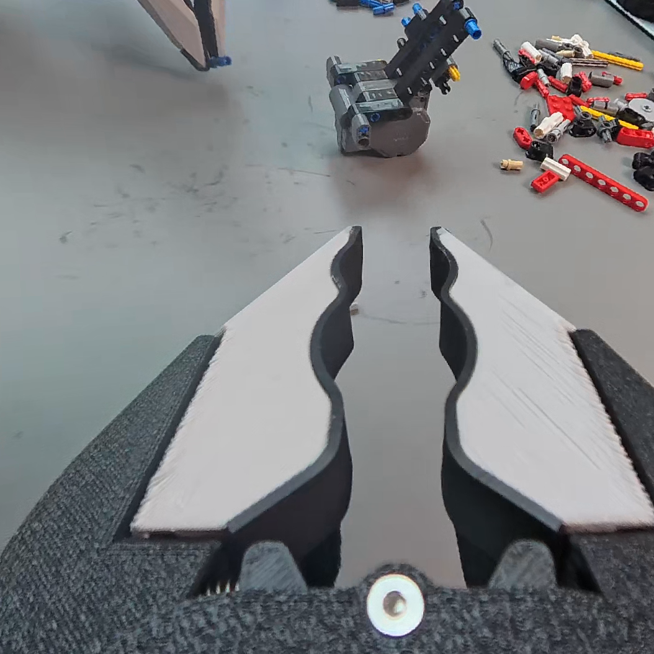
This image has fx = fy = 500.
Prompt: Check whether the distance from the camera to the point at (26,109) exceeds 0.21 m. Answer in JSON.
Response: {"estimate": true}

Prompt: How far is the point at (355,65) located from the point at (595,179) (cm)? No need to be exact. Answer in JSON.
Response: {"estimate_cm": 15}

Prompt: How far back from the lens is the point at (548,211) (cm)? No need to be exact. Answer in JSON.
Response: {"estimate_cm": 25}

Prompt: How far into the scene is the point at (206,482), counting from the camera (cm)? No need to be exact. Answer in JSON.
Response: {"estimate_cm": 7}

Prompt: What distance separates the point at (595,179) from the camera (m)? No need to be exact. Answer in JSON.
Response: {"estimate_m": 0.26}

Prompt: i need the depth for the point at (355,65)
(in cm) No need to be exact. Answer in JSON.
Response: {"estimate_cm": 25}

